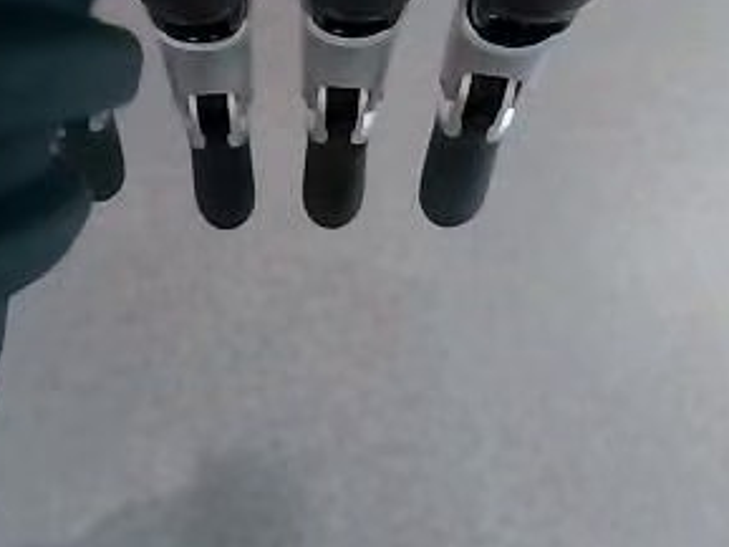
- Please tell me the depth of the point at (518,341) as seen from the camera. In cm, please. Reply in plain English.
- The depth of the point at (518,341) is 61 cm.
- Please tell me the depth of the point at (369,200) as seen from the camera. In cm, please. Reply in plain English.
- The depth of the point at (369,200) is 63 cm.
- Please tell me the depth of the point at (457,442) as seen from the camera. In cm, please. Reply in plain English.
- The depth of the point at (457,442) is 57 cm.
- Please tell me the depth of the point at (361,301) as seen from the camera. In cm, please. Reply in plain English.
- The depth of the point at (361,301) is 59 cm.
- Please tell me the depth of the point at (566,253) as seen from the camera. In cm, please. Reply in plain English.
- The depth of the point at (566,253) is 65 cm.
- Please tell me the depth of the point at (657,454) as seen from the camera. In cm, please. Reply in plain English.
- The depth of the point at (657,454) is 61 cm.
